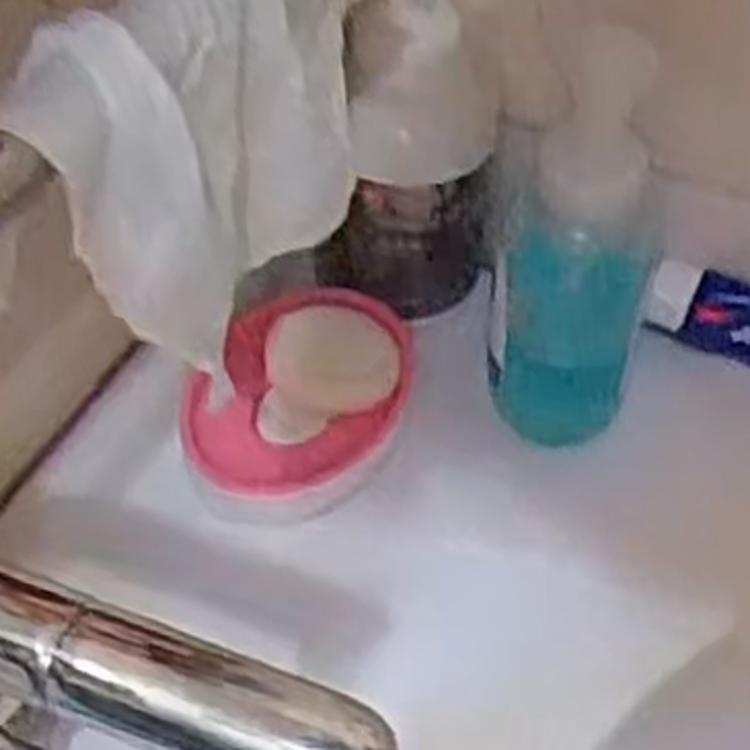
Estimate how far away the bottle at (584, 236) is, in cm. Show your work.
Edges: (591, 32), (571, 447)
Actual size ~ 17.4 cm
Size in pixels = sqrt((591 - 571)**2 + (447 - 32)**2) = 415 px
Focal length ~ 1400 px
Distance from the camera = focal length * actual size / size in pixels = 1400 * 17.4 / 415 = 58.7 cm
